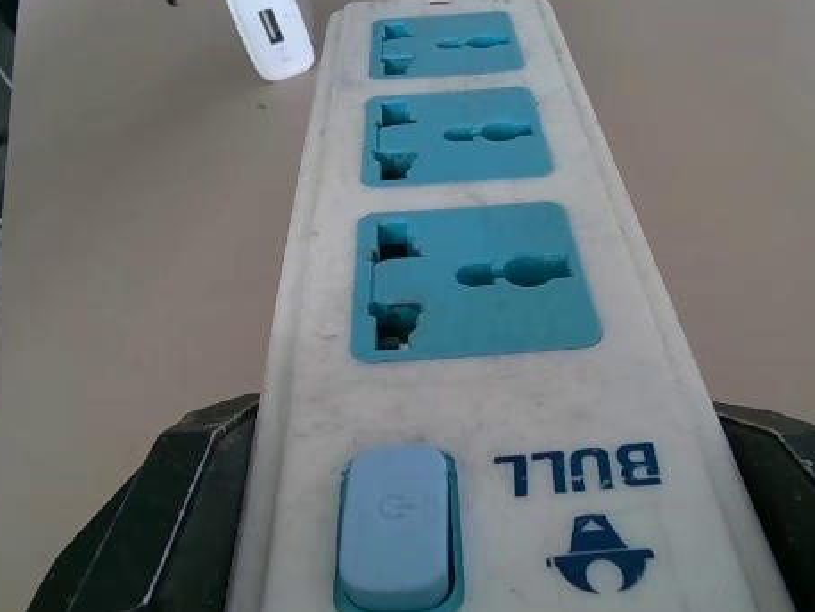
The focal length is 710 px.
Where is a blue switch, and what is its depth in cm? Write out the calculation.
Location: (396, 530)
Opposite edges: (337, 534), (461, 534)
Size in the image = 461 - 337 = 124 px
Real size ≈ 1.2 cm
Depth = focal length × real size / size in the image = 710 × 1.2 / 124 = 6.9 cm
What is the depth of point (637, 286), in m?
0.10
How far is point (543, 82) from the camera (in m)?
0.14
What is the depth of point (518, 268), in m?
0.10
